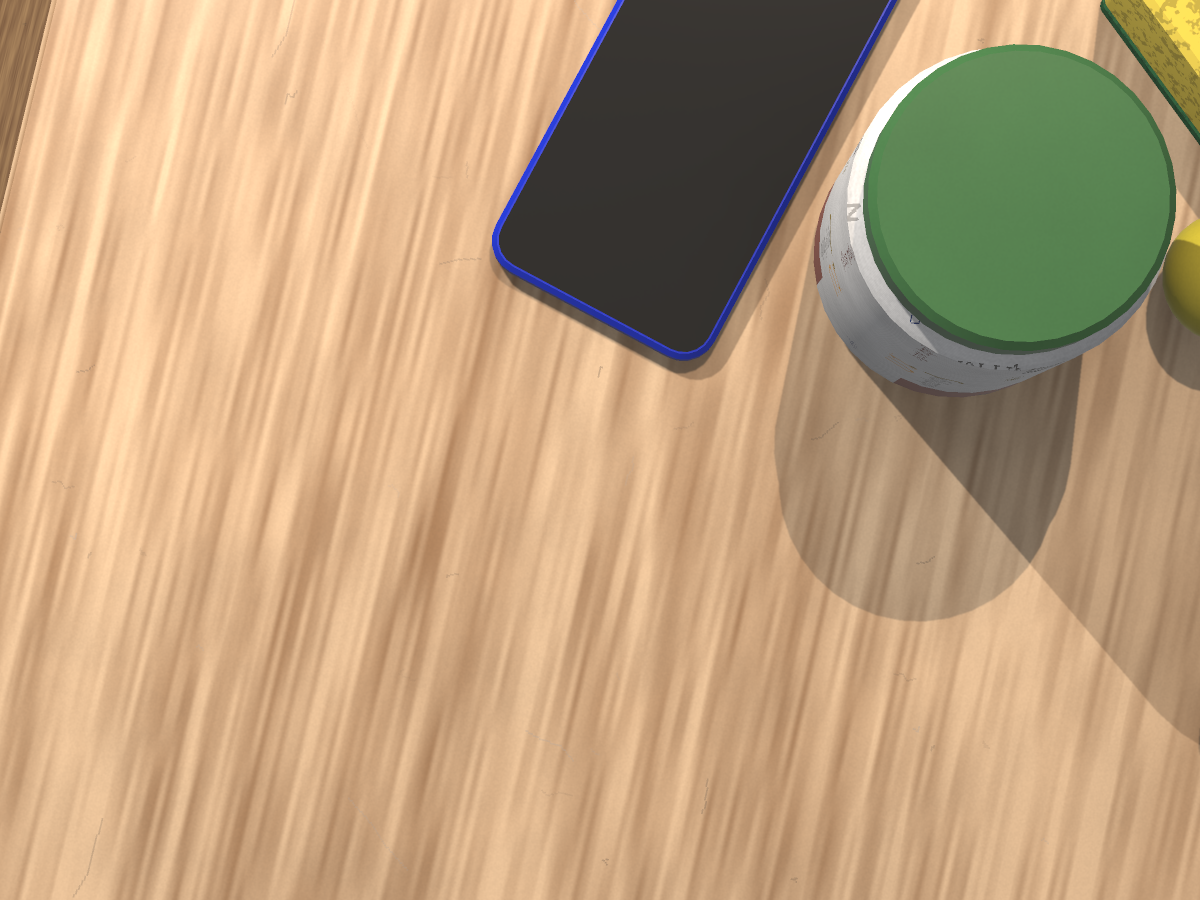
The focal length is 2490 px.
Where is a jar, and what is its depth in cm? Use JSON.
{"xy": [995, 221], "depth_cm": 59.4}
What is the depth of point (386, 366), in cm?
71.2
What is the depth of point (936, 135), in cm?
59.5
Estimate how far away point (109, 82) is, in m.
0.72
